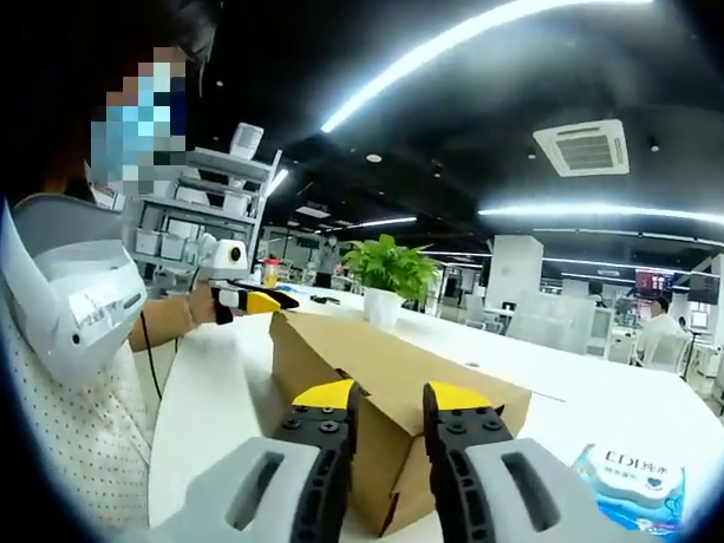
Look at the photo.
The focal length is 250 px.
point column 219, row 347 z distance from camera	0.37 m.
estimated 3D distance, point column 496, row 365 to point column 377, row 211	5.24 m.
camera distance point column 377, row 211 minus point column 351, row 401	5.44 m.
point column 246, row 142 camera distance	2.19 m.
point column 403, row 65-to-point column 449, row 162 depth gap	1.54 m.
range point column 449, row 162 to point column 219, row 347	3.39 m.
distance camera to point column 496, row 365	0.54 m.
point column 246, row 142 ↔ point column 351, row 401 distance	2.82 m.
